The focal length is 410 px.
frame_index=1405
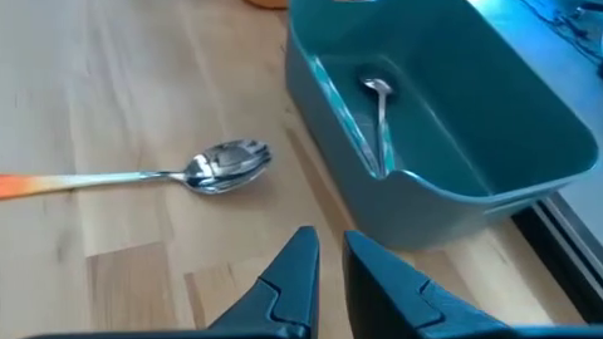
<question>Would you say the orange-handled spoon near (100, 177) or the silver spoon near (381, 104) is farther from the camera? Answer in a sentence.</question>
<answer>Comparing the orange-handled spoon near (100, 177) with the silver spoon near (381, 104), the object at greater depth is the silver spoon.</answer>
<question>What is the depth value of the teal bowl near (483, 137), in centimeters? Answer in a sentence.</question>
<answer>Looking through the camera, the teal bowl near (483, 137) is about 30.4 cm away.</answer>
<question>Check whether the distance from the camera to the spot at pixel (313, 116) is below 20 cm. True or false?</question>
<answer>false</answer>
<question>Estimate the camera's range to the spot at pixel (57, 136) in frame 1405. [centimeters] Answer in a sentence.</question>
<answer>From the lens, the spot at pixel (57, 136) in frame 1405 is about 24.1 cm away.</answer>
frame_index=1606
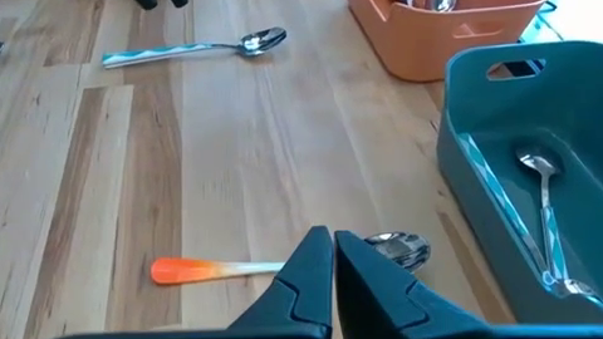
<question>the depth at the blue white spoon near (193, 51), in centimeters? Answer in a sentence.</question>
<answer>From where the picture was taken, the blue white spoon near (193, 51) is about 40.9 cm away.</answer>
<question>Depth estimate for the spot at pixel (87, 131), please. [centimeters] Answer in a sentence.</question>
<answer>In this image, the depth of the spot at pixel (87, 131) is roughly 33.4 cm.</answer>
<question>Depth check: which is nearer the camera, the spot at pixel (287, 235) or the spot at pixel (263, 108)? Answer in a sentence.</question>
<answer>Comparing the spot at pixel (287, 235) and the spot at pixel (263, 108), the smaller distance from the camera belongs to the spot at pixel (287, 235).</answer>
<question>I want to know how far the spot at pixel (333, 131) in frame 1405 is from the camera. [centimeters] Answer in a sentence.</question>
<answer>The depth at the spot at pixel (333, 131) in frame 1405 is 25.0 cm.</answer>
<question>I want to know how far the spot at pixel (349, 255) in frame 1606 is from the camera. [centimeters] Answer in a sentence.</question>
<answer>The distance from the camera to the spot at pixel (349, 255) in frame 1606 is 8.6 cm.</answer>
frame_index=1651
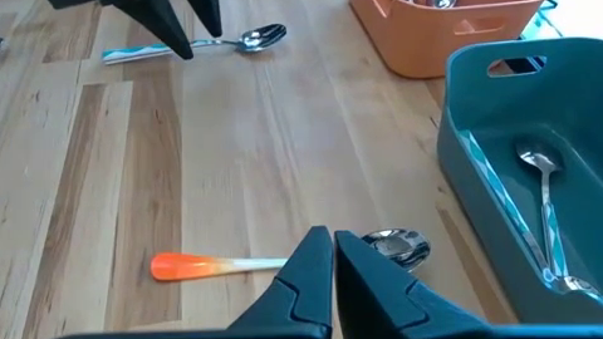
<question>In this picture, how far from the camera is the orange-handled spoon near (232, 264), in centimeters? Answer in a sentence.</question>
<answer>The range from the camera to the orange-handled spoon near (232, 264) is 25.7 cm.</answer>
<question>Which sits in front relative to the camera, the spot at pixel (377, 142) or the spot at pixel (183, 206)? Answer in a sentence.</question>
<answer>Between the spot at pixel (377, 142) and the spot at pixel (183, 206), the one more in the foreground is the spot at pixel (183, 206).</answer>
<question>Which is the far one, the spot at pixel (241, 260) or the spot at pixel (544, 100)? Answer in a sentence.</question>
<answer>Between the spot at pixel (544, 100) and the spot at pixel (241, 260), the one that lies farther from the camera is the spot at pixel (544, 100).</answer>
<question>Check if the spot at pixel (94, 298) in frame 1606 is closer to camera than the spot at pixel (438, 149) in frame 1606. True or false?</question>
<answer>true</answer>
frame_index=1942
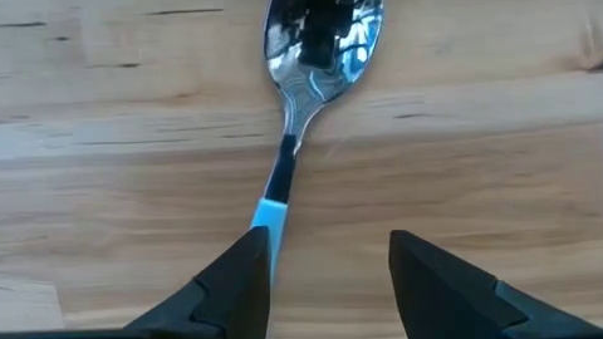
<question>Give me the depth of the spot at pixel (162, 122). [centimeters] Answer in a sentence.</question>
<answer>The spot at pixel (162, 122) has a depth from the camera of 11.6 cm.</answer>
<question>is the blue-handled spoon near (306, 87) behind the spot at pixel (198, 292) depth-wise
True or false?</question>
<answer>true</answer>
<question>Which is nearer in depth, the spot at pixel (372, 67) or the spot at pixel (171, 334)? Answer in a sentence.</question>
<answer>Between the spot at pixel (372, 67) and the spot at pixel (171, 334), the one that comes first in depth is the spot at pixel (171, 334).</answer>
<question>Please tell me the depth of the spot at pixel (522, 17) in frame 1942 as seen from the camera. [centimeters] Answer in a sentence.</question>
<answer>Looking through the camera, the spot at pixel (522, 17) in frame 1942 is about 11.0 cm away.</answer>
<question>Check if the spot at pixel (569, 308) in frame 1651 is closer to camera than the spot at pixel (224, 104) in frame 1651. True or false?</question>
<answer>true</answer>
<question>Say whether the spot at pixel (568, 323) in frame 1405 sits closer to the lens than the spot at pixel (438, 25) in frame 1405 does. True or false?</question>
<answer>true</answer>
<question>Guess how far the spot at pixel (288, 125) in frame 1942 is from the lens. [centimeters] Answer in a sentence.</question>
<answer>The depth at the spot at pixel (288, 125) in frame 1942 is 11.0 cm.</answer>
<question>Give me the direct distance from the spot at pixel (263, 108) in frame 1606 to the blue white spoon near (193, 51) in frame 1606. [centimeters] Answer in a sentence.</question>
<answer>Measured point to point, the spot at pixel (263, 108) in frame 1606 and the blue white spoon near (193, 51) in frame 1606 are 11.1 cm apart.</answer>
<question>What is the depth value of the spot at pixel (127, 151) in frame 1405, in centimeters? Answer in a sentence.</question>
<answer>The spot at pixel (127, 151) in frame 1405 sits 24.8 cm from the camera.</answer>
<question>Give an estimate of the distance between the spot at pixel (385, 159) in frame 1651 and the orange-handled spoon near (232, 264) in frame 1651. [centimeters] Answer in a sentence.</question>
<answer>The orange-handled spoon near (232, 264) in frame 1651 lies at a distance from the spot at pixel (385, 159) in frame 1651 of about 14.3 cm.</answer>
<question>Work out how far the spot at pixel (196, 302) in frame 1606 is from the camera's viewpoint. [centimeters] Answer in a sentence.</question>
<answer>The camera sees the spot at pixel (196, 302) in frame 1606 at a depth of 24.3 cm.</answer>
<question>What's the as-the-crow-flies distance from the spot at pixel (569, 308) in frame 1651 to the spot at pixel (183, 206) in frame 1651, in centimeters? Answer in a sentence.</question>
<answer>The spot at pixel (183, 206) in frame 1651 lies at a distance from the spot at pixel (569, 308) in frame 1651 of about 23.3 cm.</answer>
